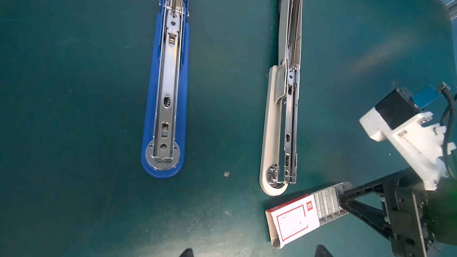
1. From the camera's view, does the blue stapler seen at x=167, y=107 add to the count of things on the gripper's right side?
no
2. If the beige stapler seen at x=280, y=130 were spun around to face directly toward the blue stapler seen at x=167, y=107, which side of the picture would it be facing, right or left?
left
